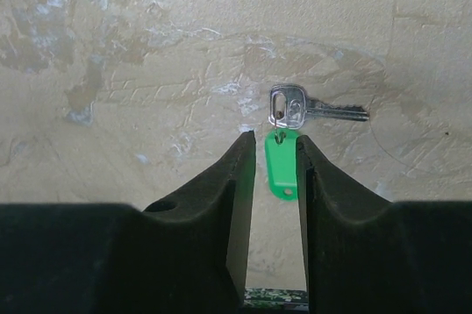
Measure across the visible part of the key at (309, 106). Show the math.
True size ≈ 4.8 cm
Opposite edges: (270, 106), (361, 106)
Apparent size = 361 - 270 = 91 px
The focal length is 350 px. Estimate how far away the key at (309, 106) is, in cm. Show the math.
Distance from the camera = focal length · true size / apparent size = 350 · 4.8 / 91 = 18.5 cm
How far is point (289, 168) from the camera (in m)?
0.197
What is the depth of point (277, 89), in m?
0.184
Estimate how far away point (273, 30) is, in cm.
17.3
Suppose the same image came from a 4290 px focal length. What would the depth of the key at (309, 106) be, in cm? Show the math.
Distance from the camera = focal length · true size / apparent size = 4290 · 4.8 / 91 = 226.3 cm
